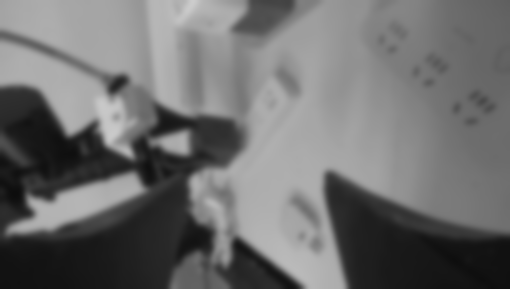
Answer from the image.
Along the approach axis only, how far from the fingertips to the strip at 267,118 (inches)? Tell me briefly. Looks like 6.9 inches.
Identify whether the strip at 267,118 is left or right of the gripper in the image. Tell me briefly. Right, as far as I can tell.
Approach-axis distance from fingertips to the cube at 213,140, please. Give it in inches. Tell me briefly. It's 6.0 inches.
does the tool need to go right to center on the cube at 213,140 No
